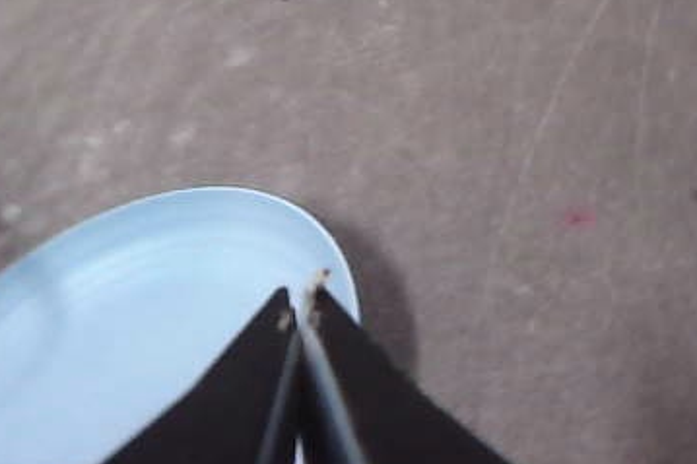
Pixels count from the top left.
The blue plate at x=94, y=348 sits 9in from the gripper's fingertips.
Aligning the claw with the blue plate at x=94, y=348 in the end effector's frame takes 3in to the left and 5in down.
